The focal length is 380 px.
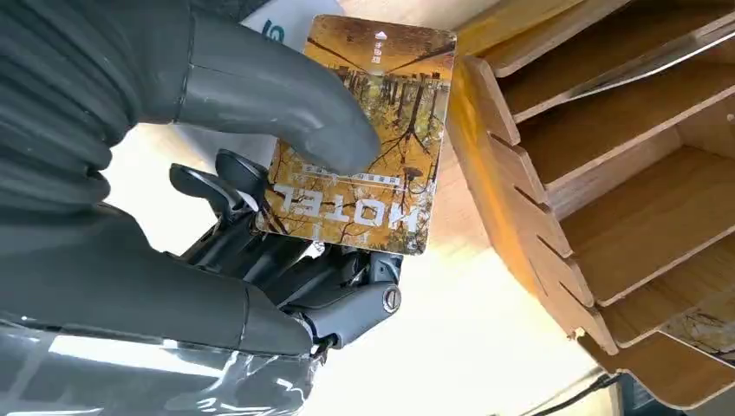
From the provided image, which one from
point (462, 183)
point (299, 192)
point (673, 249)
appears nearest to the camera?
point (299, 192)

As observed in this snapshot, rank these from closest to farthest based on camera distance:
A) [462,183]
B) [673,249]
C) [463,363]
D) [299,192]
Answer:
[299,192] < [673,249] < [462,183] < [463,363]

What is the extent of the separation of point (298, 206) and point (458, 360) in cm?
29.8

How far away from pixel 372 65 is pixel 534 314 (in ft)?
1.039

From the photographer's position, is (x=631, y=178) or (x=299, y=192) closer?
(x=299, y=192)

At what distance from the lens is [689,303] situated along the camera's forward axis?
160mm

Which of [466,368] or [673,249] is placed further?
[466,368]

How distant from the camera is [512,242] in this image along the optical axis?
0.232 meters

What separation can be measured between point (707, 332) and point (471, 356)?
0.778 feet

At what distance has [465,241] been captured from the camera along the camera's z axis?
28.5cm

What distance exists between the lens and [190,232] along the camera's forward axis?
232 mm

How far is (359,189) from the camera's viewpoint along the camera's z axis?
4.76 inches

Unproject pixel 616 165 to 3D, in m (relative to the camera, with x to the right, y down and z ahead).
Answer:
(0.137, -0.025, 0.205)

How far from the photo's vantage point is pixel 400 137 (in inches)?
4.79

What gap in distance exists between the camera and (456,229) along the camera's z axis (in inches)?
10.90

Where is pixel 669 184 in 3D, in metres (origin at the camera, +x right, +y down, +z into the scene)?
(0.157, -0.014, 0.194)

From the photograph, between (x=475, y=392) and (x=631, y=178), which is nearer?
(x=631, y=178)

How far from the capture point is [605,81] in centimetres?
14.7

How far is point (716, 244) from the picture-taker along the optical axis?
174 mm

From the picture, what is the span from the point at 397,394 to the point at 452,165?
233mm

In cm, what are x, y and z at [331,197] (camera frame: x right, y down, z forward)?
(-1.2, -0.4, 12.1)

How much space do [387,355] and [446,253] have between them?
11.0cm

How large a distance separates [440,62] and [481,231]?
18.3 centimetres
